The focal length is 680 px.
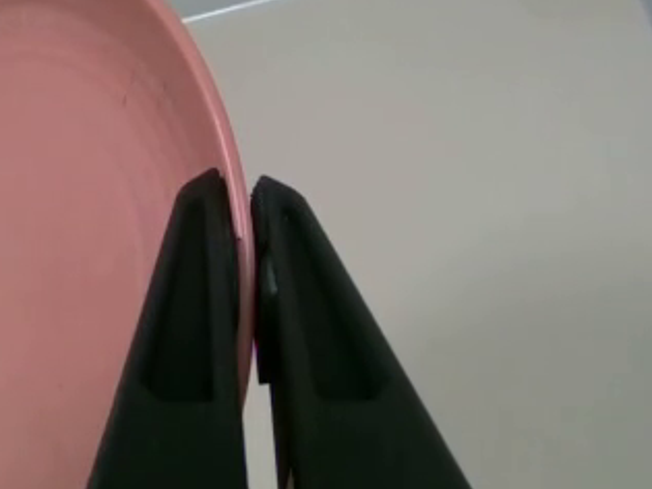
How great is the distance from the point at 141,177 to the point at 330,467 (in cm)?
8.5

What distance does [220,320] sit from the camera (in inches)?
3.49

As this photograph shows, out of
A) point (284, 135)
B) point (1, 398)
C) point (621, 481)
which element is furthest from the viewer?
point (284, 135)

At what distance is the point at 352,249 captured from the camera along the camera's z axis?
16.01 inches

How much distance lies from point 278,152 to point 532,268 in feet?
0.62

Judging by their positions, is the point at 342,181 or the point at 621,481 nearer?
the point at 621,481

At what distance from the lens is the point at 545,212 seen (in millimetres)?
391

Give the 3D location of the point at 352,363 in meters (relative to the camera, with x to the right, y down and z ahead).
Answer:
(0.003, 0.015, 0.089)

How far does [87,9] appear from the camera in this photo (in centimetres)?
14.0

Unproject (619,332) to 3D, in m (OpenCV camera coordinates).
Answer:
(0.129, 0.039, 0.337)

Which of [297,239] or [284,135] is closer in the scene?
[297,239]

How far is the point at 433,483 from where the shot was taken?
0.241 feet

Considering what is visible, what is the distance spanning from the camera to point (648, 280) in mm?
350

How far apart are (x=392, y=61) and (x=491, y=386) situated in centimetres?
26.8

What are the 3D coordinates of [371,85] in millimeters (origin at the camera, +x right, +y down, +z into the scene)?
(30, -114, 497)

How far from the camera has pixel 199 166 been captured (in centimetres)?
12.8

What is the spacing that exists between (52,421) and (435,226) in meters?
0.29

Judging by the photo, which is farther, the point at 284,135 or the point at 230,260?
the point at 284,135

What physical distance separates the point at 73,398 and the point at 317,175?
325 millimetres

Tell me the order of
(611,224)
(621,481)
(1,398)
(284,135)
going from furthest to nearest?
(284,135) → (611,224) → (621,481) → (1,398)

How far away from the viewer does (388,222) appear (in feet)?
1.35

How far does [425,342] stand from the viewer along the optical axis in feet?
1.17

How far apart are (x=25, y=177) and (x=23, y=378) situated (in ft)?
0.15
